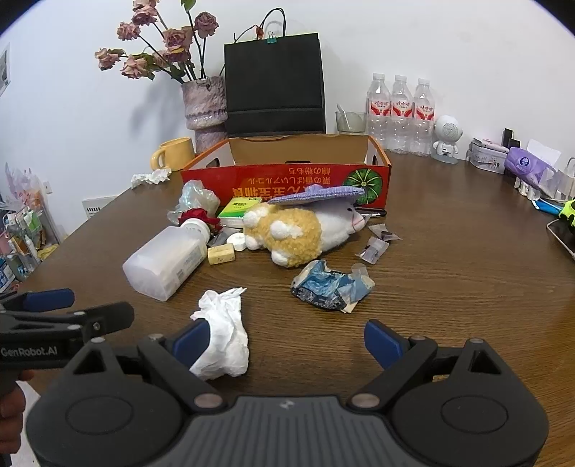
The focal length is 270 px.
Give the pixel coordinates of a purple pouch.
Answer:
(316, 194)

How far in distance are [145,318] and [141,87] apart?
0.91 meters

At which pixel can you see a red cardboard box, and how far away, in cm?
[287,179], 38.5 cm

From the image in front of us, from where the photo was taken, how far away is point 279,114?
616mm

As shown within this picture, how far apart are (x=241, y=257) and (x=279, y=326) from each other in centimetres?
11.5

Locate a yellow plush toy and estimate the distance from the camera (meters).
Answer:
(291, 230), 0.260 meters

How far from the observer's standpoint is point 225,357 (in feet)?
0.60

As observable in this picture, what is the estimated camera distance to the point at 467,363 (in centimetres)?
6.6

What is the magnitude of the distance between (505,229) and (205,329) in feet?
1.51

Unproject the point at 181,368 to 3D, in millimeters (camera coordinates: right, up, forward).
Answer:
(-31, -32, 68)

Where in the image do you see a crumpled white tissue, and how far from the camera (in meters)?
(223, 338), 0.188 meters

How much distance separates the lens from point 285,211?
10.82 inches

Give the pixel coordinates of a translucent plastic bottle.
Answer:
[166, 260]

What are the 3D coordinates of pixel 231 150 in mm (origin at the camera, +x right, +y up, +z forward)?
(-136, 257, 591)

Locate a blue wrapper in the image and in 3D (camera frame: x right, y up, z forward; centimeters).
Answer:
(331, 285), at (3.9, -2.5, 24.5)

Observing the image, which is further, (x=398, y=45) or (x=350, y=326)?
(x=398, y=45)

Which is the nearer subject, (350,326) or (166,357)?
(166,357)

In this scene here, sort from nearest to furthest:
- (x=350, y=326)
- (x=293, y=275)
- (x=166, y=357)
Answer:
(x=166, y=357), (x=350, y=326), (x=293, y=275)

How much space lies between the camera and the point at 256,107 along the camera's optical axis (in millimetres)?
614

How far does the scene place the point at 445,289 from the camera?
0.820 feet

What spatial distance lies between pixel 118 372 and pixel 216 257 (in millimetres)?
248

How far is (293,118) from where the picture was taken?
0.61 metres

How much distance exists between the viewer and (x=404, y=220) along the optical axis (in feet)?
1.20
